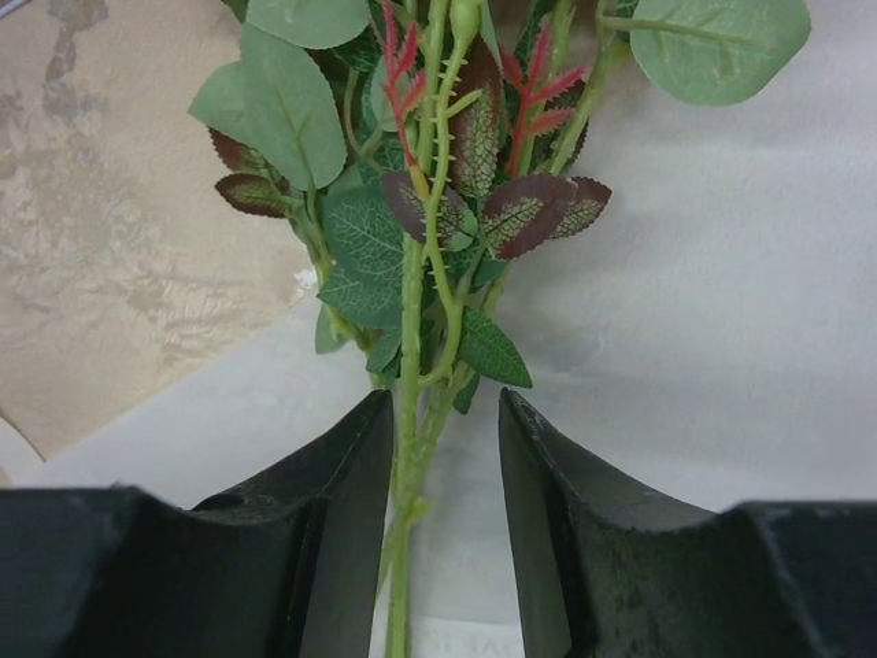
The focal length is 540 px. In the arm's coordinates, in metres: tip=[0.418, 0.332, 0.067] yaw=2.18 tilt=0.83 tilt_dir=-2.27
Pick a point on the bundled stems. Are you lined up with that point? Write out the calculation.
Bundled stems: at (411, 343)
Where the gripper would land, going straight down: (468, 386)
Offset right in the image: about -0.016 m
Offset up in the image: about 0.014 m
Image right, in the arm's axes = (cos(yaw), sin(yaw)) = (cos(2.18), sin(2.18)) = (-0.572, 0.820)
Image up, in the arm's axes = (-sin(yaw), cos(yaw)) = (-0.820, -0.572)
Move = offset right * image right + offset up * image up = -0.016 * (-0.572, 0.820) + 0.014 * (-0.820, -0.572) = (-0.002, -0.021) m
New position = tip + move = (0.418, 0.332) + (-0.002, -0.021) = (0.416, 0.311) m
Distance to move = sqrt((-0.002)^2 + (-0.021)^2) = 0.021 m
Lined up (within 0.02 m)? 0.021 >= 0.02, so no
